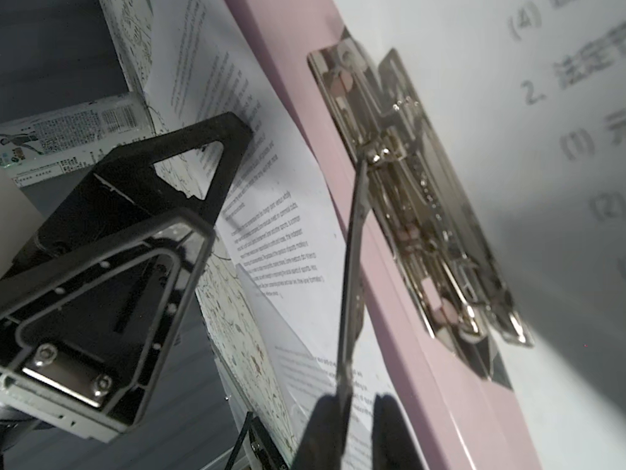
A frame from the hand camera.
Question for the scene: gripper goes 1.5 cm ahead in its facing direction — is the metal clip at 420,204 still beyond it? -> yes
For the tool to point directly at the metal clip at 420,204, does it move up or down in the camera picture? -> up
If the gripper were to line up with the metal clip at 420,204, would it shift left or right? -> right
